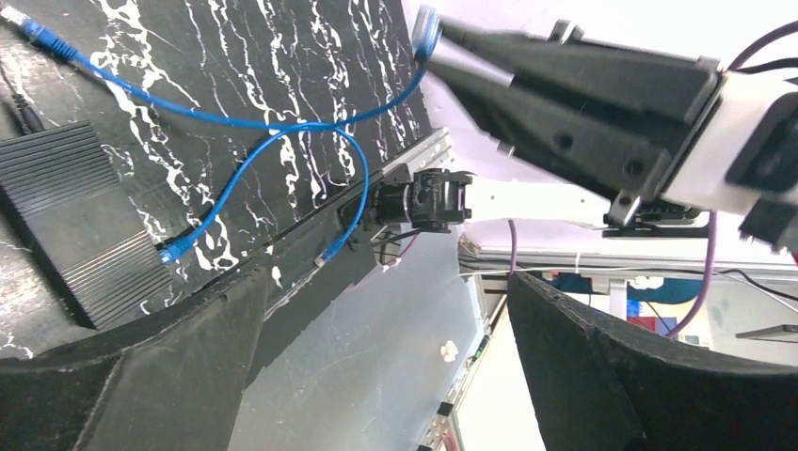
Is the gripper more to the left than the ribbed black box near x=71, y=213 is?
No.
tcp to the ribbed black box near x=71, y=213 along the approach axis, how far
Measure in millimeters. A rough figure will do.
105 millimeters.
